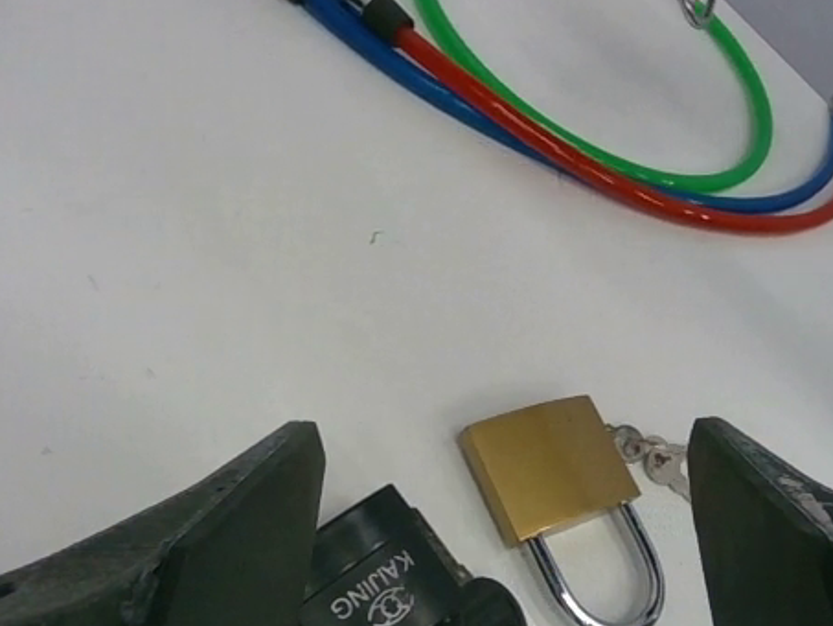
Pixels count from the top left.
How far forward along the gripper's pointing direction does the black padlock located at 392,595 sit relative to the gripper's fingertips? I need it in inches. 0.6 inches
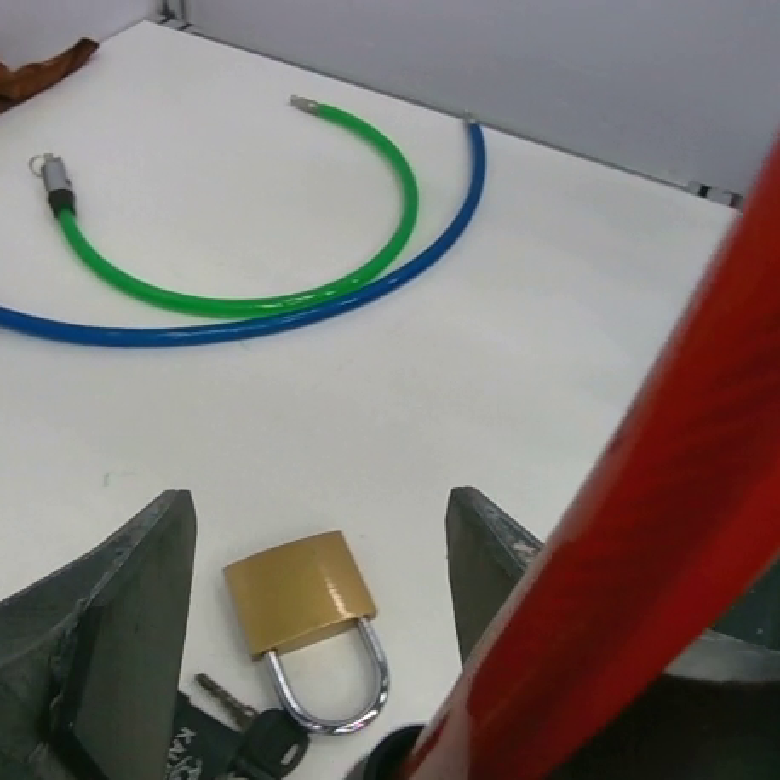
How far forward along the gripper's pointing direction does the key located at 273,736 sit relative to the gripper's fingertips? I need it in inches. 0.7 inches
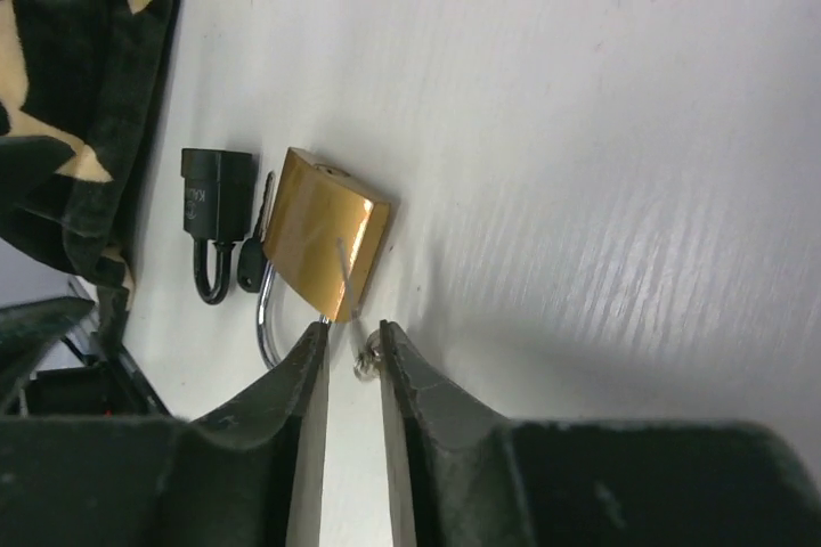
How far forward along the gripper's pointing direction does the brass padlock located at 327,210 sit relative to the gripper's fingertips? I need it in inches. 2.2 inches
